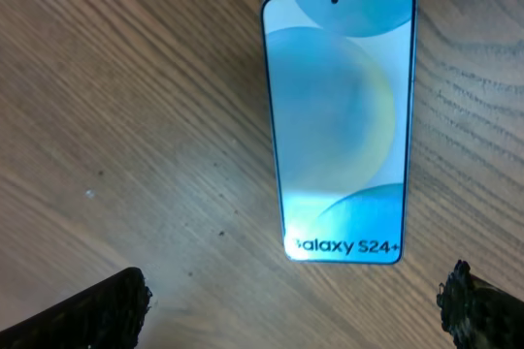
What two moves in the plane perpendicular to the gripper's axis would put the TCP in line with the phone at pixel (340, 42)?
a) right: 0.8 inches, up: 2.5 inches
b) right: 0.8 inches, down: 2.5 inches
a) right: 0.8 inches, up: 2.5 inches
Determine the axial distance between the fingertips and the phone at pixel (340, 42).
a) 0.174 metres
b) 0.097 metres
b) 0.097 metres
